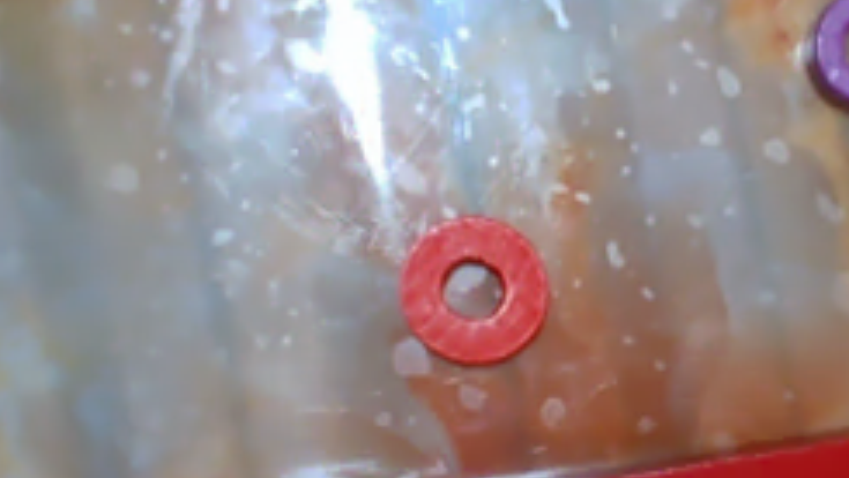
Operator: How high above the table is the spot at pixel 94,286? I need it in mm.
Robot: 0 millimeters
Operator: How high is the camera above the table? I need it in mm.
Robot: 260 millimeters
